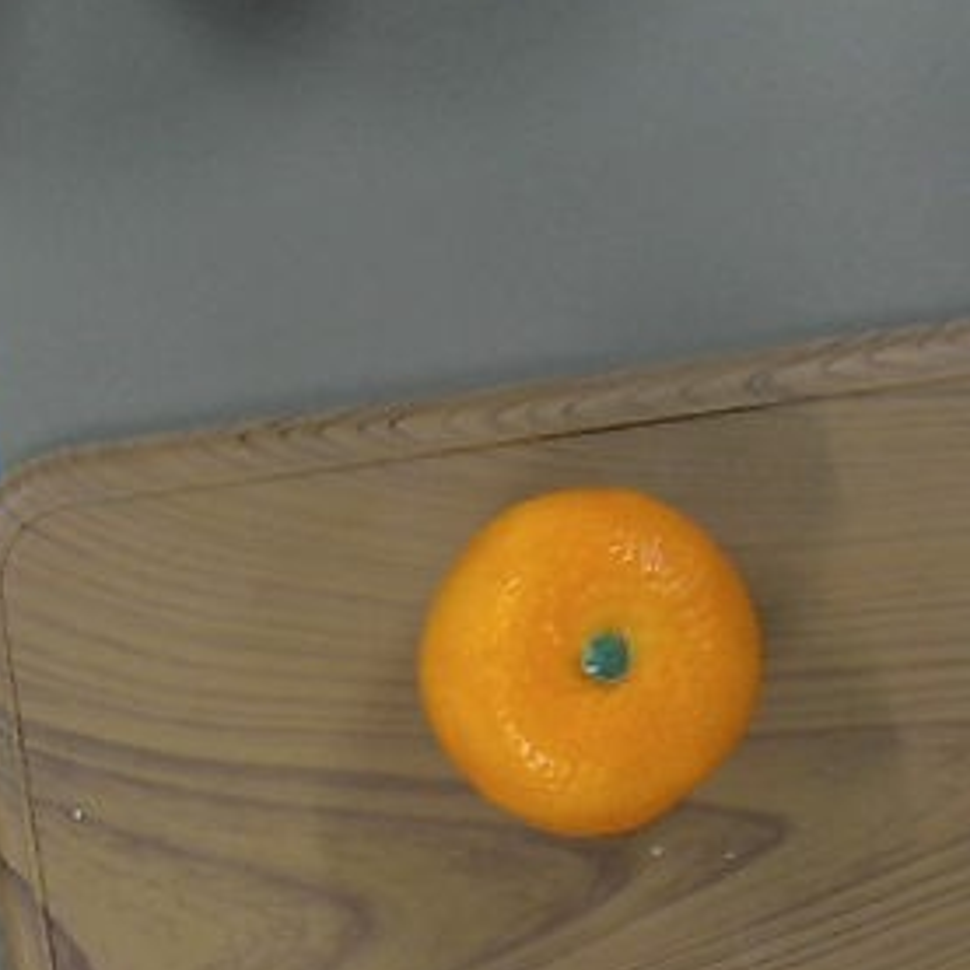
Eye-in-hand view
(1) What does the orange measure across? Roughly is fine.
Solution: Approximately 7 centimetres
(2) For this image, determine the depth of the orange. Roughly is fine.
Solution: Approximately 32 centimetres
